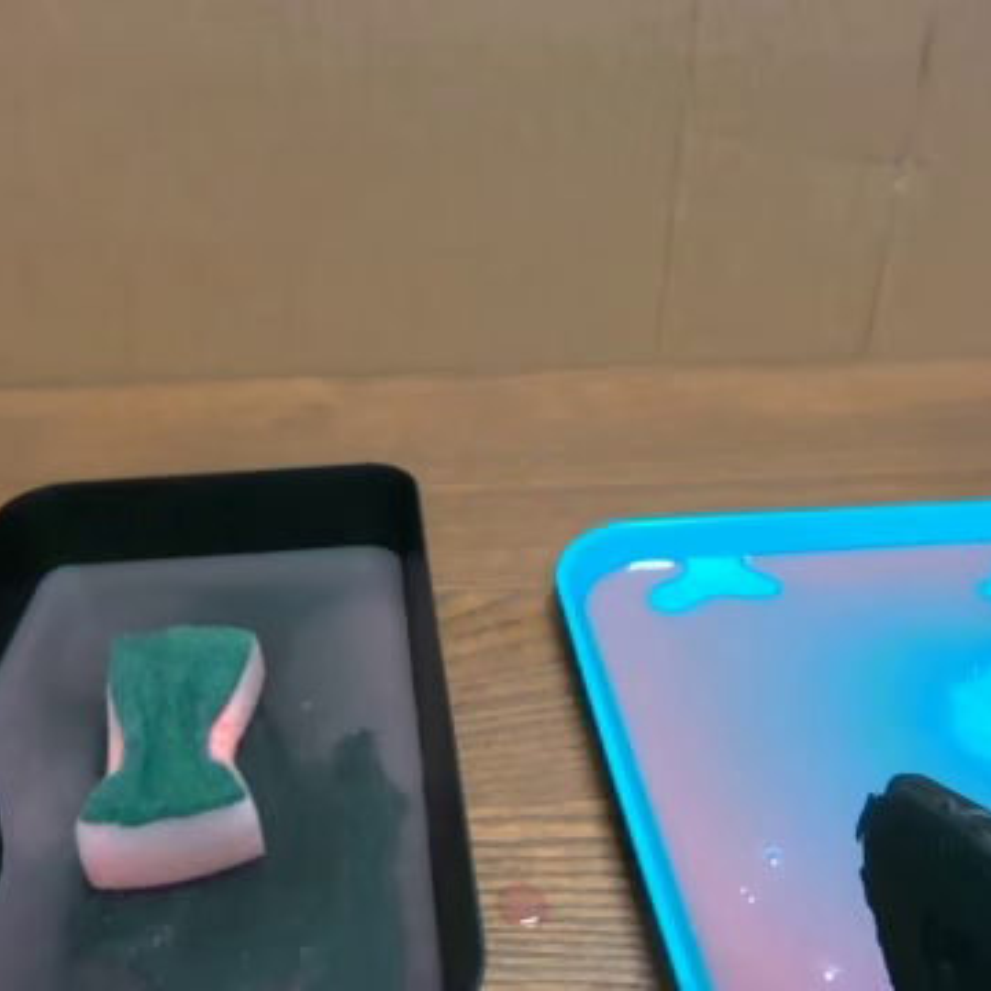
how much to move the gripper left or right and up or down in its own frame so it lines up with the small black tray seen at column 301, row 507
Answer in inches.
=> 2.5in to the left, then 4.5in down
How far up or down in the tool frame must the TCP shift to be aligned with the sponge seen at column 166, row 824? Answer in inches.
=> 5.1in down
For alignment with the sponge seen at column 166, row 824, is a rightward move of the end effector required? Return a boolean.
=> False
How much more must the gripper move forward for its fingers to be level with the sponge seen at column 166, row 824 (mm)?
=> Roughly 124mm
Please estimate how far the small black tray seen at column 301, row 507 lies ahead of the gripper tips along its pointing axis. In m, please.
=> Roughly 0.301m
